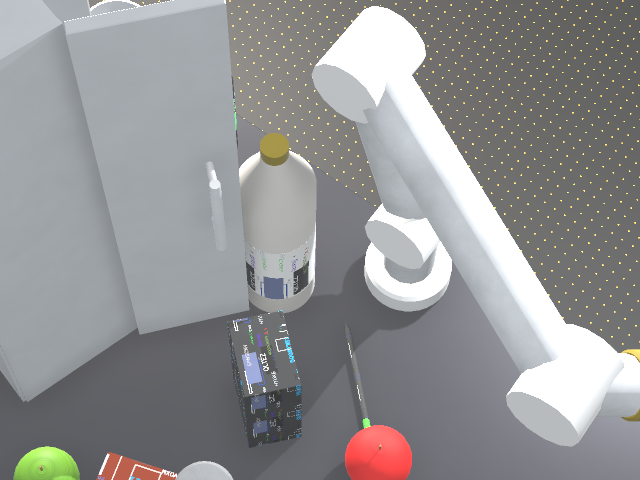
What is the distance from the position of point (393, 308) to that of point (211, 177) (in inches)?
15.92

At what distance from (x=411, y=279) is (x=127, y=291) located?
1.097 feet

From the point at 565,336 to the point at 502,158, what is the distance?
128.5 cm

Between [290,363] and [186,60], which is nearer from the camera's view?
[186,60]

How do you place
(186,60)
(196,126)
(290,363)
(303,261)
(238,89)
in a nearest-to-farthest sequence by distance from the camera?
(186,60) → (196,126) → (290,363) → (303,261) → (238,89)

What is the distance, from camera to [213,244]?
1518 mm

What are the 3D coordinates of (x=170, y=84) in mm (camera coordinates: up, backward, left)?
(138, -1240, 132)

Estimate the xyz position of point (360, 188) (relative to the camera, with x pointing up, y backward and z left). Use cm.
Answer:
(9.4, -254.8, -7.4)

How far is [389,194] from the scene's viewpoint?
1515mm

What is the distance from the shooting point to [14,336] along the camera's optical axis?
1490 millimetres

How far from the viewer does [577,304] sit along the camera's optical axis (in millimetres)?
2443

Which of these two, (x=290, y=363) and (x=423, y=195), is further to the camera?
(x=290, y=363)

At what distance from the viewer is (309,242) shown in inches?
61.69

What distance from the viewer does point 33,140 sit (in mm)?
1244

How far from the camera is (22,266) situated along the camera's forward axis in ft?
4.570

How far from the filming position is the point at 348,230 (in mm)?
1740

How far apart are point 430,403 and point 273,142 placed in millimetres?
394

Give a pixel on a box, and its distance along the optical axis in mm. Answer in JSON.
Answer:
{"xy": [265, 378], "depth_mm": 1478}
